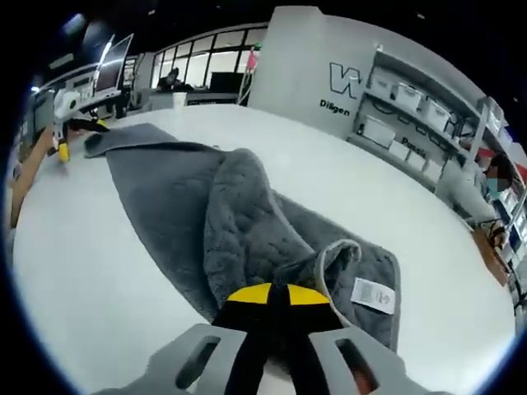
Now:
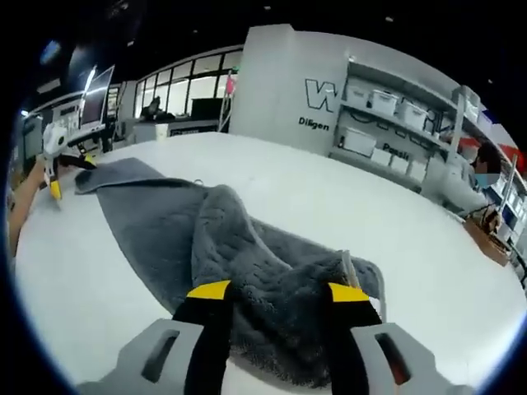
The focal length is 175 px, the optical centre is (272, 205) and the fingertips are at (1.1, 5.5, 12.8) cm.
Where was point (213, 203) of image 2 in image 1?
[232, 168]
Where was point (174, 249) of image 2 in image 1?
[185, 215]
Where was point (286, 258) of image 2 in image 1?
[306, 236]
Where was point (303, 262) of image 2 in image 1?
[322, 241]
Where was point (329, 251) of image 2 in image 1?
[349, 233]
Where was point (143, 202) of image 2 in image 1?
[155, 166]
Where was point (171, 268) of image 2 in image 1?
[180, 236]
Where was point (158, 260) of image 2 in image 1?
[166, 226]
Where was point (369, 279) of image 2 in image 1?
[386, 268]
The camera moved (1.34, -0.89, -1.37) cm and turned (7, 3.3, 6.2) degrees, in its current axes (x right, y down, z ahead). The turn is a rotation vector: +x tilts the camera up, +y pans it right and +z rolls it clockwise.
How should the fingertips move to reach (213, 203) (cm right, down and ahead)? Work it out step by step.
In image 1: (232, 168)
Lens distortion: small
With the camera's turn undone = (232, 168) rotated by (-7, -3.3, -6.2) degrees = (219, 194)
Parallax in y = 194 − 203 = -9 px, too small to triangulate
Depth by eye ≈ 18.0 cm
Right of the camera ≈ -6.3 cm
Down from the camera ≈ -0.2 cm
Offset = (right, down, depth) − fingertips = (-6.3, -0.2, 18.0) − (1.1, 5.5, 12.8) = (-7.4, -5.7, 5.2) cm
Between the fingers? no
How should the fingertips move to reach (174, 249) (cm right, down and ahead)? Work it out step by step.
In image 1: (185, 215)
Lens distortion: too large to triangulate
Depth by eye ≈ 17.1 cm
Right of the camera ≈ -11.1 cm
Down from the camera ≈ 5.1 cm
Offset = (right, down, depth) − fingertips = (-11.1, 5.1, 17.1) − (1.1, 5.5, 12.8) = (-12.2, -0.4, 4.3) cm
Between the fingers? no
